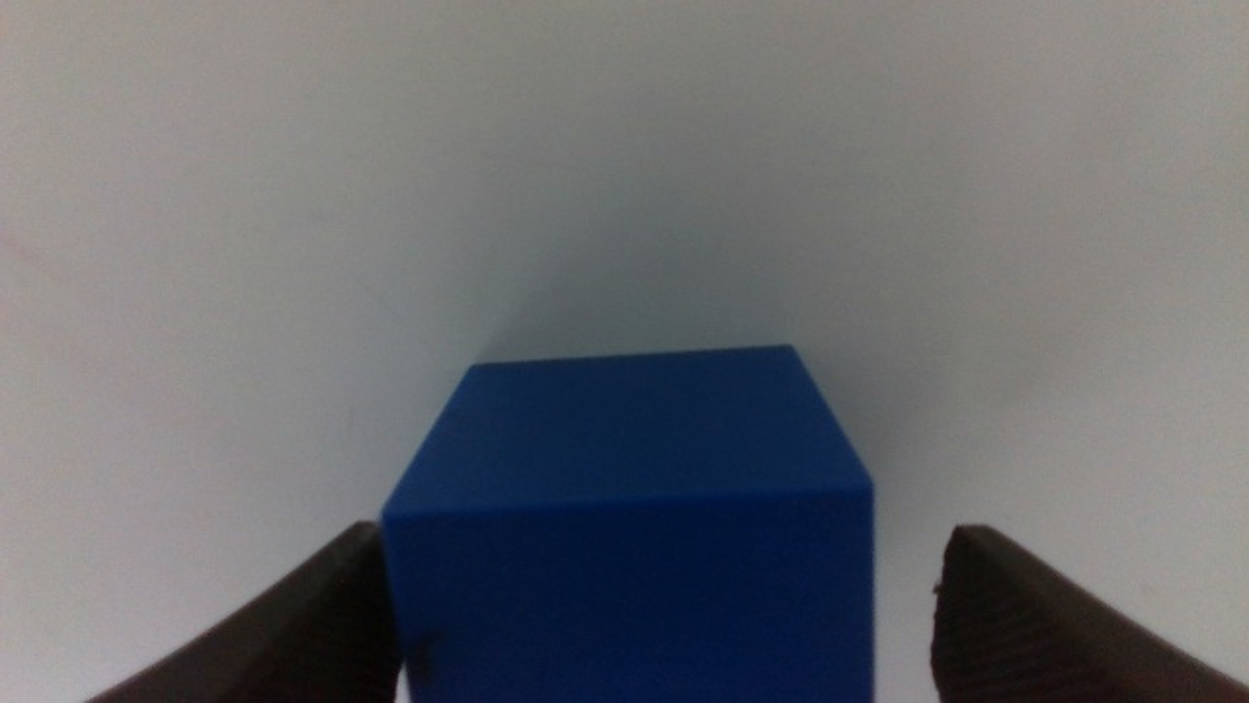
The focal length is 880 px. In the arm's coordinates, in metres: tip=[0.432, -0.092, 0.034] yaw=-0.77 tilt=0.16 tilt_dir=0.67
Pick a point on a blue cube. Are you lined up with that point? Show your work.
Blue cube: pixel (625, 518)
Going straight down, the gripper lands at: (666, 594)
Error right in the picture ≈ -0.006 m
Error up in the picture ≈ 0.019 m
Picture right, in the arm's axes = (cos(yaw), sin(yaw)) = (cos(-0.77), sin(-0.77)) = (0.718, -0.696)
Picture up, in the arm's axes = (-sin(yaw), cos(yaw)) = (0.696, 0.718)
Move = error right × picture right + error up × picture up = -0.006 × (0.718, -0.696) + 0.019 × (0.696, 0.718) = (0.009, 0.018) m
New position = tip + move = (0.432, -0.092) + (0.009, 0.018) = (0.441, -0.074) m
Distance to move = √(0.009² + 0.018²) = 0.02012 m
Lined up (within 0.02 m)? 0.02012 ≥ 0.02, so no
